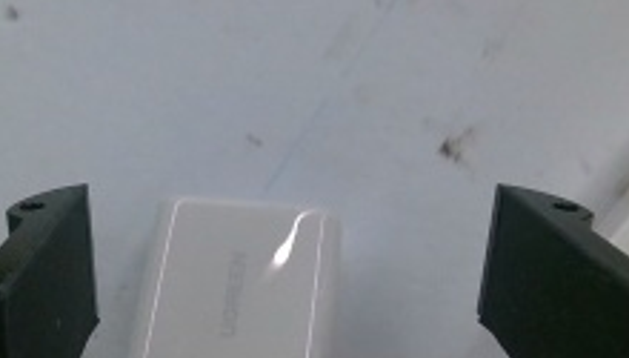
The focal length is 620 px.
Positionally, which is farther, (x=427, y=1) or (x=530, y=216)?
(x=427, y=1)

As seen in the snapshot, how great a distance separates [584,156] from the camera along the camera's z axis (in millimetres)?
188

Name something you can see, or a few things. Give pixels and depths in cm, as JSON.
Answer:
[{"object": "small white plug-in charger", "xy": [238, 307], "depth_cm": 13.9}]

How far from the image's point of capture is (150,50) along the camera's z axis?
0.202 m

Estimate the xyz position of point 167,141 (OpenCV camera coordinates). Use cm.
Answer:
(-4.5, -1.1, 18.8)

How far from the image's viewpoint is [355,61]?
0.201 m

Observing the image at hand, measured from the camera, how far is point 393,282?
0.171 metres

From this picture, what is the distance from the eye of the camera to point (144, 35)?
0.204 m

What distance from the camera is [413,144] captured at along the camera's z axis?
189 mm

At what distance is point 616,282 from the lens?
82mm

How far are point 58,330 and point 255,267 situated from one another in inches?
2.37

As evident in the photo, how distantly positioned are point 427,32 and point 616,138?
2.49 inches

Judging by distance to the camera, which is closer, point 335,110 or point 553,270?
point 553,270

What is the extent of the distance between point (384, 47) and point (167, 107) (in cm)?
7.1

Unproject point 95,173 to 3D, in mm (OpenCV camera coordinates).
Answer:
(-67, -2, 183)

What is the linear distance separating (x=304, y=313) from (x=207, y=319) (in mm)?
22

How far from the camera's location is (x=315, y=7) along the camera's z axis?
0.210m

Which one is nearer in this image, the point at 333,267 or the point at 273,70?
the point at 333,267
